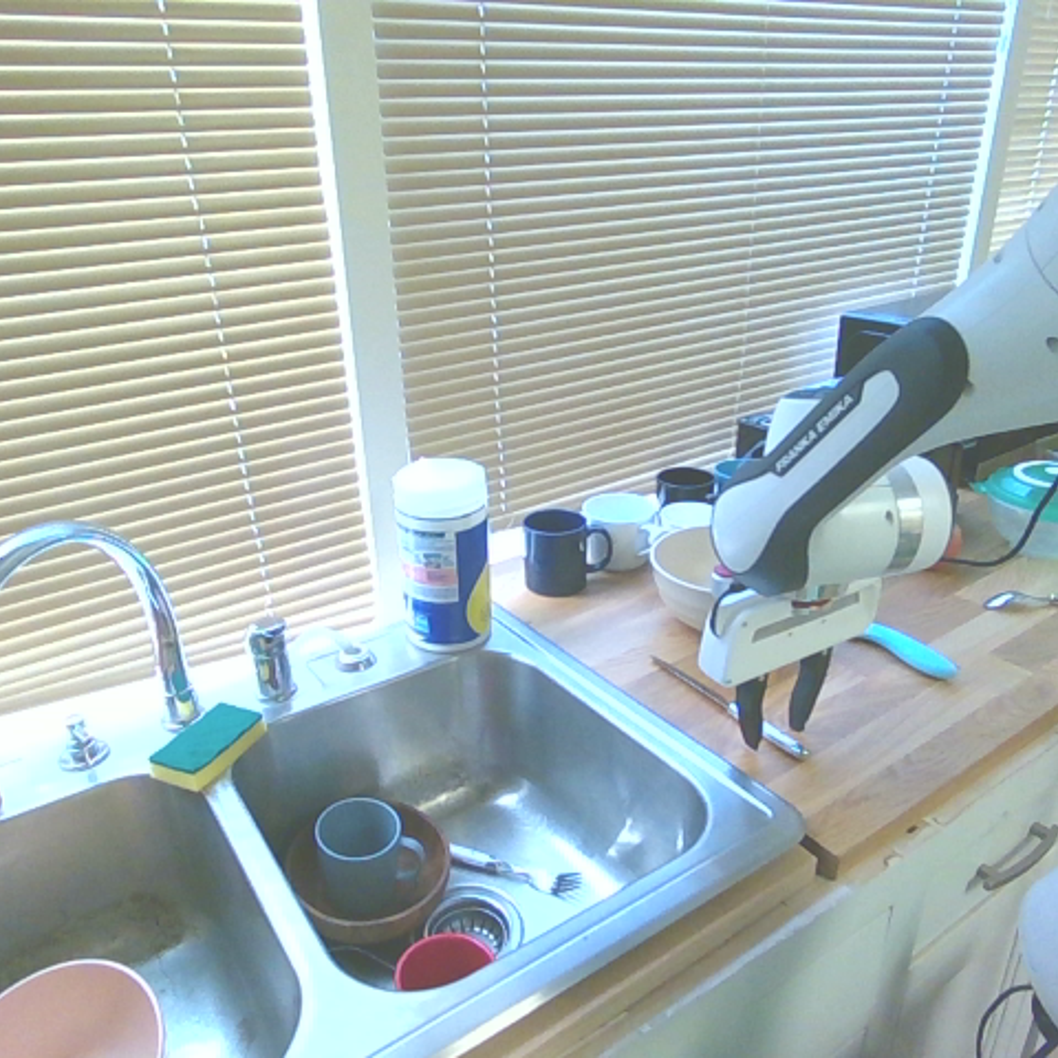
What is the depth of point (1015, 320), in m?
0.460
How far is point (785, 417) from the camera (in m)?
0.715
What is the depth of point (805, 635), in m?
0.800
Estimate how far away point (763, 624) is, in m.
0.769
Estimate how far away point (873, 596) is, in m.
0.824
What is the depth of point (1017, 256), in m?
0.462
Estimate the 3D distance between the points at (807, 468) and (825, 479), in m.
0.018
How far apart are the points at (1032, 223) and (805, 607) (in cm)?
38.4
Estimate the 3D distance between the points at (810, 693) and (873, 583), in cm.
12.5
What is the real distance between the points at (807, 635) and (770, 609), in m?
0.068
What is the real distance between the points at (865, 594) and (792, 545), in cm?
27.0
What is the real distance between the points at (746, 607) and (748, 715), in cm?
13.1
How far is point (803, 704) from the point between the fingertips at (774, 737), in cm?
4.3
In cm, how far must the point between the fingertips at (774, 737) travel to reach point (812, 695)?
5.6
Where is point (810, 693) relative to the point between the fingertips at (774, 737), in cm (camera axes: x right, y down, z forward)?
3.0, -4.6, -1.4
